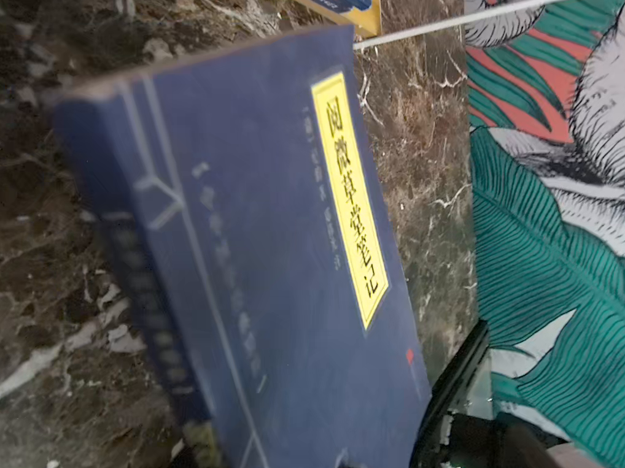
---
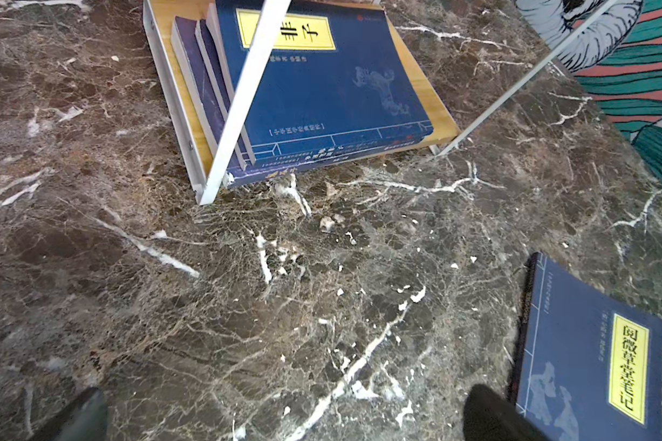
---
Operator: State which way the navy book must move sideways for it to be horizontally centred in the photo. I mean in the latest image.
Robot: left
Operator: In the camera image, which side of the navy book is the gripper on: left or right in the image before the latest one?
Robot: right
